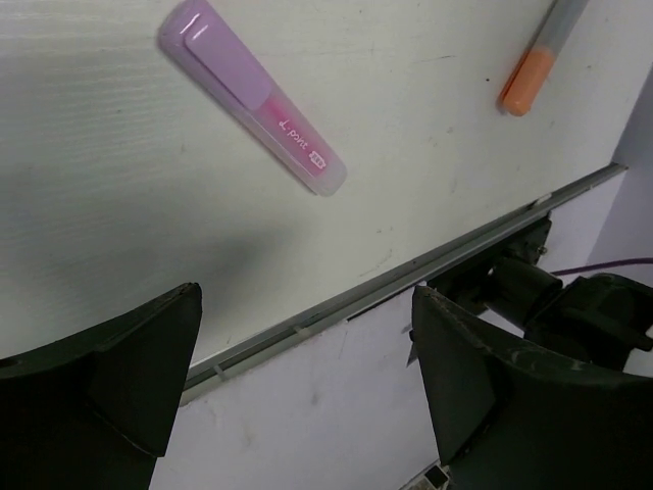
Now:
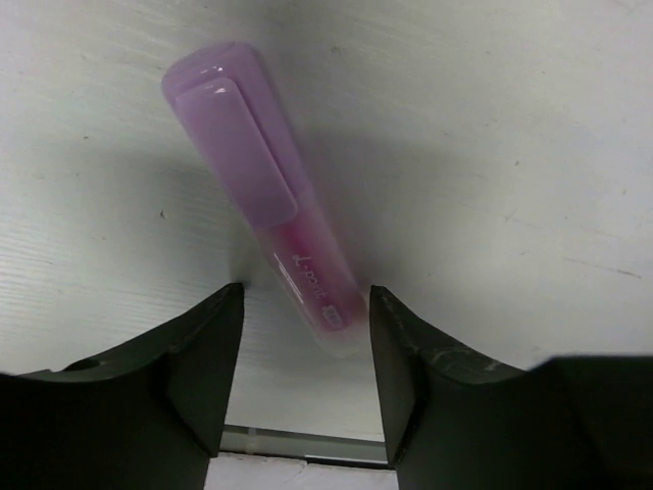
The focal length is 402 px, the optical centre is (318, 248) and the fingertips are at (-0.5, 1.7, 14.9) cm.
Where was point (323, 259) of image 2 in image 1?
[296, 117]
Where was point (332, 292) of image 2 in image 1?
[310, 140]
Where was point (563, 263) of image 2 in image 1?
[413, 66]
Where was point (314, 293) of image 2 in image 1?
[300, 146]
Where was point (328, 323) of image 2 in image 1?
[316, 166]
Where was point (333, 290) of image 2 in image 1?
[310, 138]
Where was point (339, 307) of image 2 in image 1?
[319, 151]
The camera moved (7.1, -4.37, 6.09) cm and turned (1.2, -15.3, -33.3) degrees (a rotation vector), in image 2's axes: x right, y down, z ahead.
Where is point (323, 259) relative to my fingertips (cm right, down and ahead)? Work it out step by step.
Match in image 1: (296, 117)
Lens distortion: small
With the camera's turn undone = (296, 117) rotated by (-1.2, 15.3, 33.3) degrees = (476, 161)
Disparity in x = 476 - 323 = 153 px
Pixels from centre = 476 - 318 = 158 px
Depth = (focal length × move right - pixels from centre × move ahead) / disparity = (402 × 7.1 - 158 × 6.09) / 153 = (2854.2 - 962.22) / 153 = 1891.98 / 153 = 12.4 cm
Right of the camera = (x - centre x) × depth / focal length = (323 - 318) × 12.4 / 402 = 0.2 cm
Down from the camera = (y - centre y) × depth / focal length = (259 - 248) × 12.4 / 402 = 0.3 cm
From the fingertips = (right, down, depth) - fingertips = (0.2, 0.3, 12.4) - (-0.5, 1.7, 14.9) = (0.7, -1.4, -2.5) cm
Would the fingertips close on that exact spot? no
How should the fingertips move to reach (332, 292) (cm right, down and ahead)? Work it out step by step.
Match in image 1: (310, 140)
Lens distortion: small
With the camera's turn undone = (310, 140) rotated by (-1.2, 15.3, 33.3) degrees = (475, 189)
Disparity in x = 475 - 332 = 143 px
Pixels from centre = 475 - 318 = 157 px
Depth = (focal length × move right - pixels from centre × move ahead) / disparity = (402 × 7.1 - 157 × 6.09) / 143 = (2854.2 - 956.13) / 143 = 1898.07 / 143 = 13.3 cm
Right of the camera = (x - centre x) × depth / focal length = (332 - 318) × 13.3 / 402 = 0.5 cm
Down from the camera = (y - centre y) × depth / focal length = (292 - 248) × 13.3 / 402 = 1.5 cm
From the fingertips = (right, down, depth) - fingertips = (0.5, 1.5, 13.3) - (-0.5, 1.7, 14.9) = (1.0, -0.2, -1.6) cm
Would the fingertips close on that exact spot? maybe
